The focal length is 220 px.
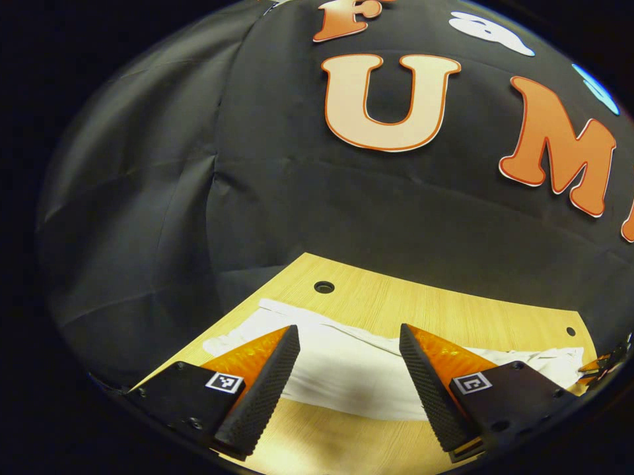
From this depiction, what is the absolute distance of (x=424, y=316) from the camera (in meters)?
0.45

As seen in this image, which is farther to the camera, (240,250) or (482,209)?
(240,250)

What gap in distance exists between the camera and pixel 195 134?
1.509 ft

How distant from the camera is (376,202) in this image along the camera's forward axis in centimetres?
51.1

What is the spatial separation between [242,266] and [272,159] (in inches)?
16.05

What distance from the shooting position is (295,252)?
2.365 ft

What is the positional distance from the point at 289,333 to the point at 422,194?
43.9 centimetres

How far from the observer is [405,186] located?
0.45 metres

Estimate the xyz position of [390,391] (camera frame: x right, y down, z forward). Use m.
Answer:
(0.111, 0.301, 0.253)

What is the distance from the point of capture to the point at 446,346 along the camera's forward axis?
9.2 centimetres

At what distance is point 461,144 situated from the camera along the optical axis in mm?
315

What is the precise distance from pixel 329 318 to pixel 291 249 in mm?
327

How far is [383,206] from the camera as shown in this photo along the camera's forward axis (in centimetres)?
50.8

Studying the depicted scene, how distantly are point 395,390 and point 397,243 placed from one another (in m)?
0.41

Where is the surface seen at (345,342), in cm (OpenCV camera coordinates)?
(5.0, 23.9, 37.2)

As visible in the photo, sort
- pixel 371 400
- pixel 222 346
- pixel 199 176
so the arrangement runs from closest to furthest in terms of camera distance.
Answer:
pixel 371 400 → pixel 222 346 → pixel 199 176

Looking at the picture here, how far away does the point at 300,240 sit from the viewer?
0.70 metres

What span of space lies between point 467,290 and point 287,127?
74.4 centimetres

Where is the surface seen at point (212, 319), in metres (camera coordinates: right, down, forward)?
(-0.400, 0.337, 0.666)

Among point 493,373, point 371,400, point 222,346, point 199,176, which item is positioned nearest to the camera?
point 493,373

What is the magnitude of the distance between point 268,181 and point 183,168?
0.27 metres

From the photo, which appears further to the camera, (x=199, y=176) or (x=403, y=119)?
(x=199, y=176)

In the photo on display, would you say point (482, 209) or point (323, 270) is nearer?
point (482, 209)
